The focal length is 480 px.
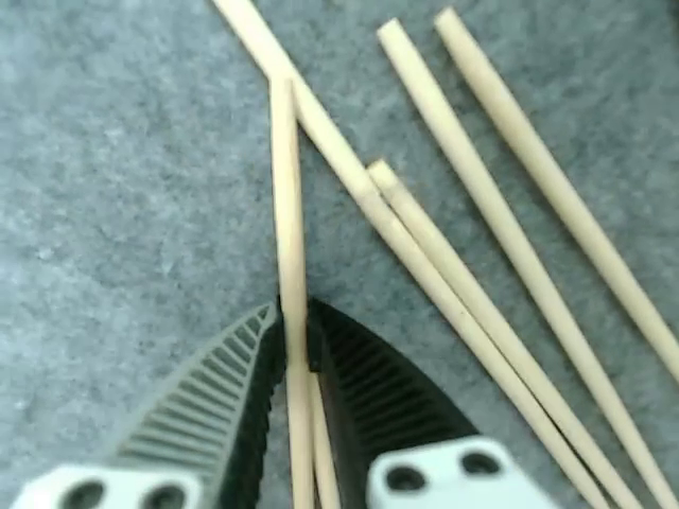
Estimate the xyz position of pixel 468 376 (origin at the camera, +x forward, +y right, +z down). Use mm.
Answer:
(130, 35, 33)

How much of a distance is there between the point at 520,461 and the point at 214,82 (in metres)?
0.135

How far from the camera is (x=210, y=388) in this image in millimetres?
94

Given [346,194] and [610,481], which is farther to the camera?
[610,481]

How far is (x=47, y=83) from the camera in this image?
9.2 centimetres

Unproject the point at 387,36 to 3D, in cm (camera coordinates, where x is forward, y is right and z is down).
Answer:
(9.1, 0.9, -4.2)

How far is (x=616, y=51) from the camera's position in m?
0.099

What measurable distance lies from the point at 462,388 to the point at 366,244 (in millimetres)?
52

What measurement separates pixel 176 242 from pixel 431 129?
0.199 feet

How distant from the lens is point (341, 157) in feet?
0.322

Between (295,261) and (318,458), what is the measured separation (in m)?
0.059

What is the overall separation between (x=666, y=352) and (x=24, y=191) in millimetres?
161

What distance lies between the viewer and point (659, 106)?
104mm

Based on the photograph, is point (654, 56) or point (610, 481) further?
point (610, 481)

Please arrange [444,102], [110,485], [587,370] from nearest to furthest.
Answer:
1. [110,485]
2. [444,102]
3. [587,370]

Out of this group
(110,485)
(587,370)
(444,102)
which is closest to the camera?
(110,485)

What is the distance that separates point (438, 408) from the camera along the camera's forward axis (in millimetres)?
88

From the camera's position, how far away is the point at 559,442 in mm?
137

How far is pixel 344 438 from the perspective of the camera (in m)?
0.088

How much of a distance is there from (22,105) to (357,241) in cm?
7.3

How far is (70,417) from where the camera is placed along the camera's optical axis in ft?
0.411

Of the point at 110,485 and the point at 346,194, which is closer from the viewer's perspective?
the point at 110,485

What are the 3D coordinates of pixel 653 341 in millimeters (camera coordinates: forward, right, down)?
(128, 83, 23)
